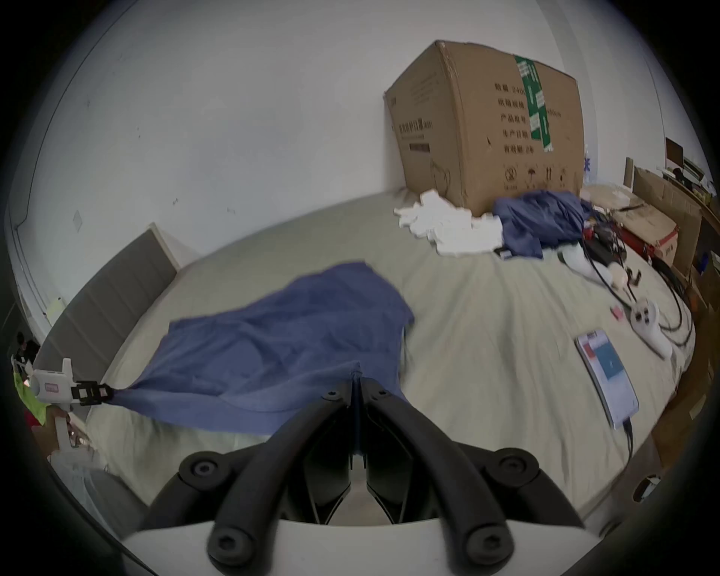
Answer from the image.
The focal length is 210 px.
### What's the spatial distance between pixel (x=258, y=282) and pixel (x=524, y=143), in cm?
80.6

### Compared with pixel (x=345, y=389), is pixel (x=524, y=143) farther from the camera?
Yep

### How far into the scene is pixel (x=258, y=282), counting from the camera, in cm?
55.1

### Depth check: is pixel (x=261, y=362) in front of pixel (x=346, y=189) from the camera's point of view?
Yep

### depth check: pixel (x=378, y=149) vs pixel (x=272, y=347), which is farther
pixel (x=378, y=149)

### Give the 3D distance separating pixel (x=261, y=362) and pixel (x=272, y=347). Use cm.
3.1

